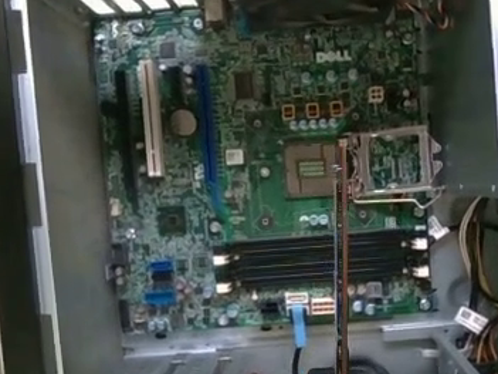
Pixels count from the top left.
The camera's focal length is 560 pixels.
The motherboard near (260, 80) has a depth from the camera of 43.3 centimetres.
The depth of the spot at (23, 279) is 29.3 centimetres.
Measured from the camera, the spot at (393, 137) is 41.5 centimetres away.
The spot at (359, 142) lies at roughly 42.1 centimetres from the camera.
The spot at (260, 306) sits 43.4 centimetres from the camera.
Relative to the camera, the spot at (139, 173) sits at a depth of 44.2 centimetres.
